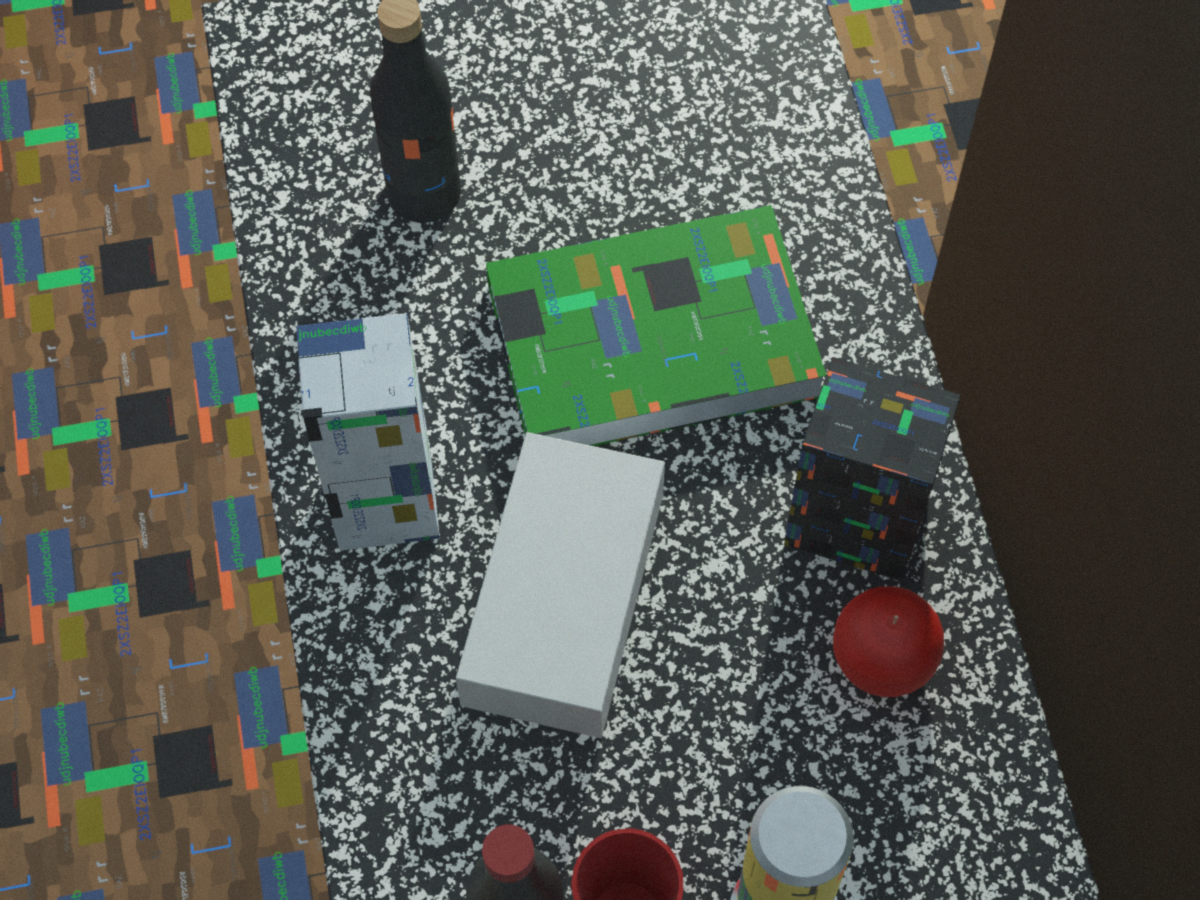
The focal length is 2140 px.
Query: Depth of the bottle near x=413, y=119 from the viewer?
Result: 1.58 m from the camera.
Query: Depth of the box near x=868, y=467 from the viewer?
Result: 1.43 m from the camera.
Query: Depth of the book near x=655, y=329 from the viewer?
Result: 1.62 m from the camera.
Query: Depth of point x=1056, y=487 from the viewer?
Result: 2.16 m from the camera.
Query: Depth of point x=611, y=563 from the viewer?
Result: 1.51 m from the camera.
